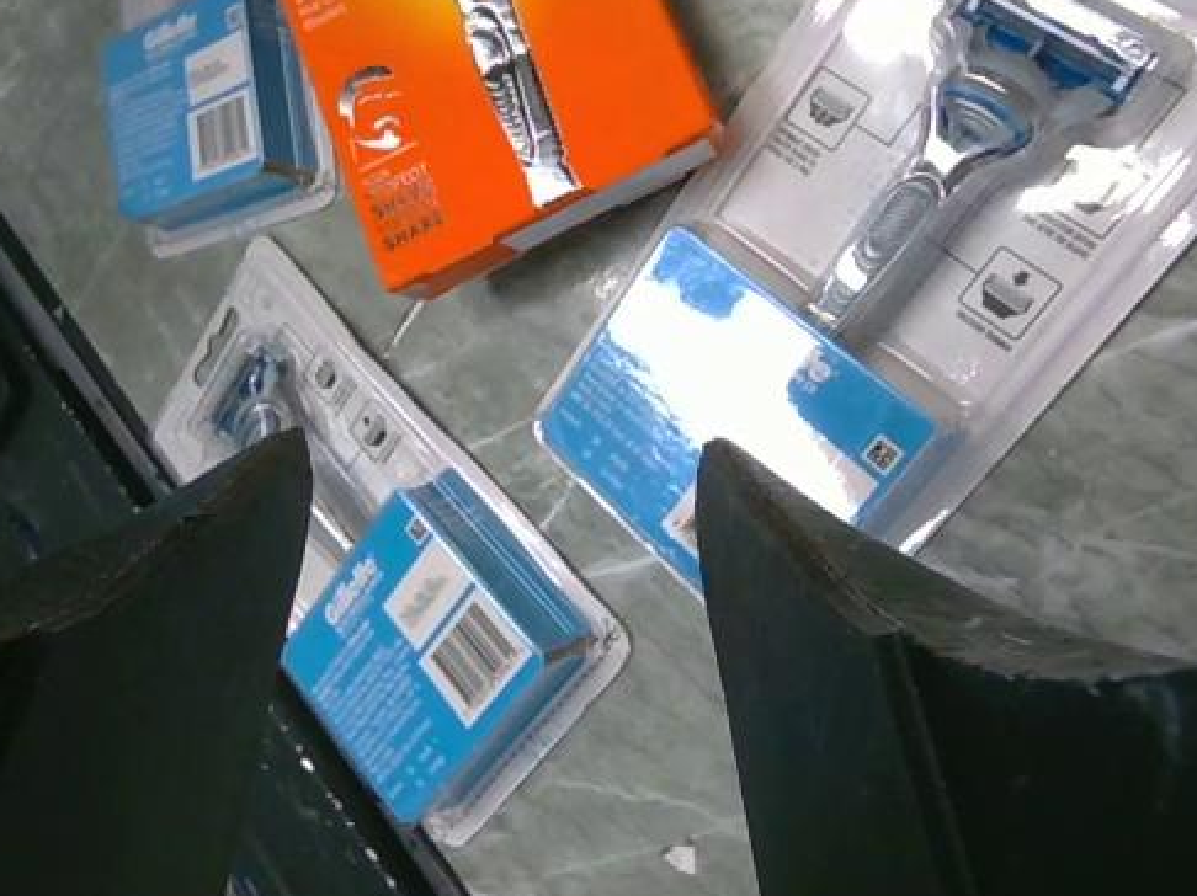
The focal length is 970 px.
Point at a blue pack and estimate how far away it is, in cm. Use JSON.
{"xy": [208, 114], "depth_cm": 33.9}
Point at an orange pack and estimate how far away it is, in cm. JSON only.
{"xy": [508, 84], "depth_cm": 25.5}
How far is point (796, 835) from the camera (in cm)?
9.0
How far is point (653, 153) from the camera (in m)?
0.240
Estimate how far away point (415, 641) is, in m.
0.290
